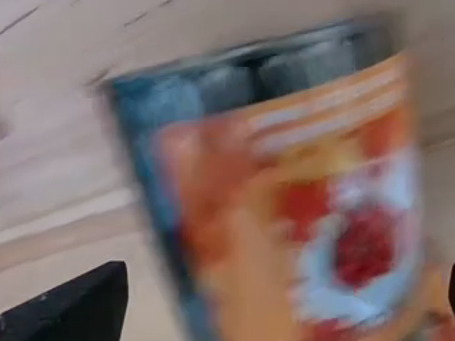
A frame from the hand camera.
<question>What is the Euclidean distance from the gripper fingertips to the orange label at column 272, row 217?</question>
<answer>2.3 cm</answer>
